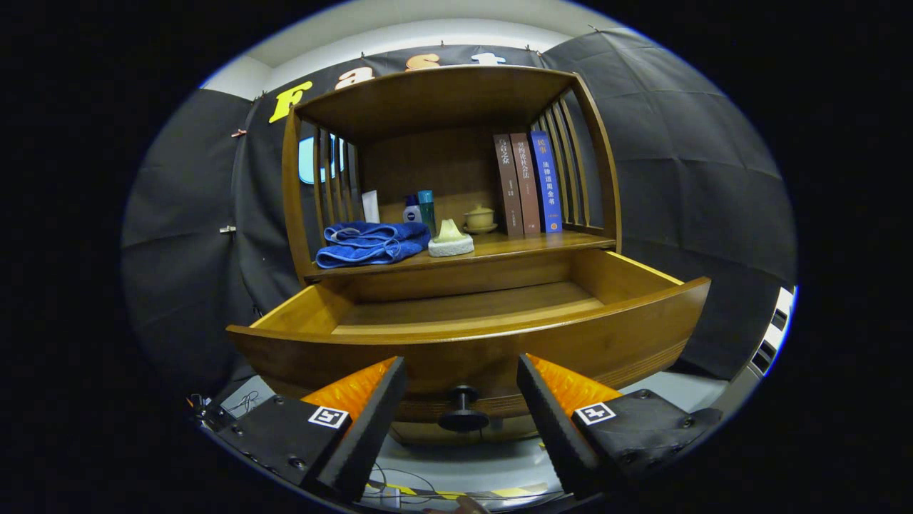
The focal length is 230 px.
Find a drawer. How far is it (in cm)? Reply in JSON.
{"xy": [471, 335], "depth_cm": 14.4}
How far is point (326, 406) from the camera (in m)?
0.072
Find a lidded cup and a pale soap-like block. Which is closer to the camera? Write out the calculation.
Lidded cup: pixel (478, 218), depth ≈ 57.3 cm
Pale soap-like block: pixel (450, 235), depth ≈ 36.8 cm
Depths: 36.8 < 57.3
Closer to the camera: pale soap-like block
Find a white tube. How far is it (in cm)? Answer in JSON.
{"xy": [371, 206], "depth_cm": 57.6}
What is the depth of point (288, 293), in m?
1.060
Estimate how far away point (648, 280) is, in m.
0.234
